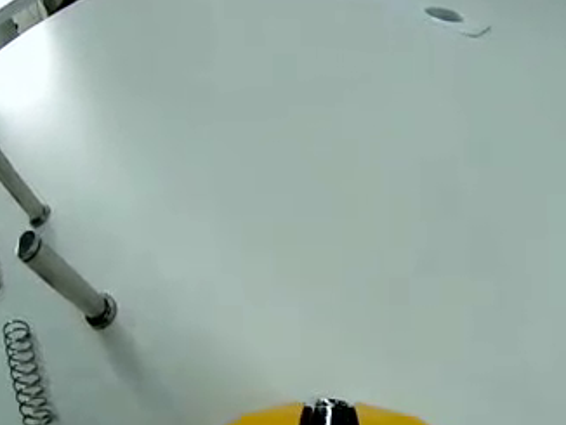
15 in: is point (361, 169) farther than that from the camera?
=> No.
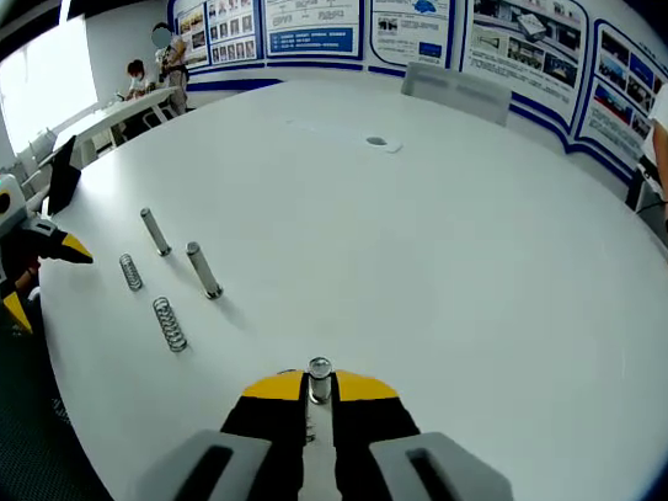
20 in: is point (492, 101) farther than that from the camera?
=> Yes.
